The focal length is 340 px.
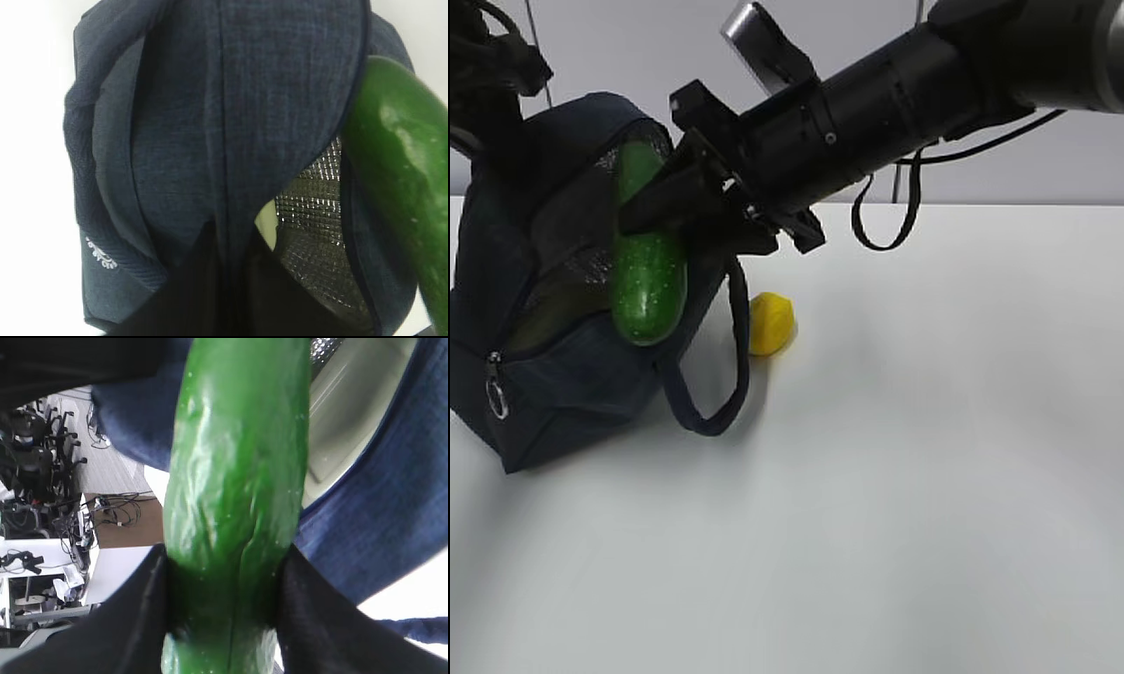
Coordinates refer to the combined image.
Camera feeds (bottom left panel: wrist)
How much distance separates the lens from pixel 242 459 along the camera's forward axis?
86 millimetres

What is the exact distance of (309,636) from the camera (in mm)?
74

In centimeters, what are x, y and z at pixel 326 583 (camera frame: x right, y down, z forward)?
(2.6, 2.3, 8.9)

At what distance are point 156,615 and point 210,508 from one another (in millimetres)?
31

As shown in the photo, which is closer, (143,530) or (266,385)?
(266,385)

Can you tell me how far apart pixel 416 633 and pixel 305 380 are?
24.4cm

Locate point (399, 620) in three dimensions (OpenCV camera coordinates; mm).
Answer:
(133, 98, 266)

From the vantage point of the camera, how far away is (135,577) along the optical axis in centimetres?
9.2

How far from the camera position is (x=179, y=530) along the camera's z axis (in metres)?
0.10

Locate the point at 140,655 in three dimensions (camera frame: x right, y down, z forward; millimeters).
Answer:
(-18, 34, 72)

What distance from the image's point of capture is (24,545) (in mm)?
1486

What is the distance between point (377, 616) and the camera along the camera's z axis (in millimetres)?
281

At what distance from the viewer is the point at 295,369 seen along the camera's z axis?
0.09 m

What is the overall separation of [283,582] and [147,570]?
1.51 inches

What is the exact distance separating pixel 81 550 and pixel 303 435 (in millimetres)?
1646

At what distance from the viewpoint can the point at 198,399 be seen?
88 mm

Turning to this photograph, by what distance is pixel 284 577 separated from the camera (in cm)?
9.7

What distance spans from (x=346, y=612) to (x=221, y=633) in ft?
0.13

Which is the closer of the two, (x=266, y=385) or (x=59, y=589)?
(x=266, y=385)

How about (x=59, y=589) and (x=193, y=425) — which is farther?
(x=59, y=589)
